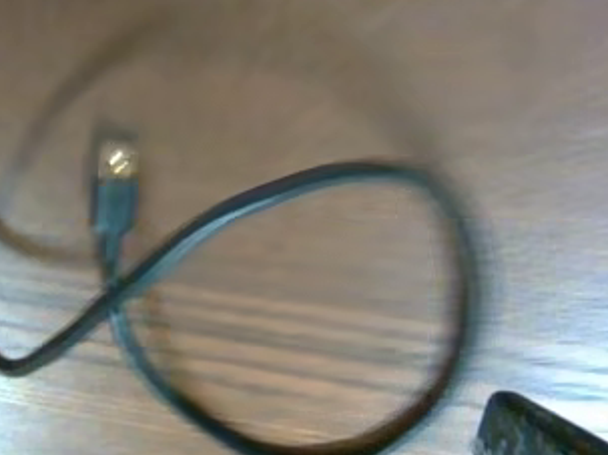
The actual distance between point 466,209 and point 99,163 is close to 0.12m.
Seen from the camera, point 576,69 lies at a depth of 0.20m.
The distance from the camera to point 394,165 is 0.21m.
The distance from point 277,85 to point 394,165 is 0.04m.
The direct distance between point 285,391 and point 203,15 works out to 0.14m.
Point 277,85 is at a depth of 0.21m.
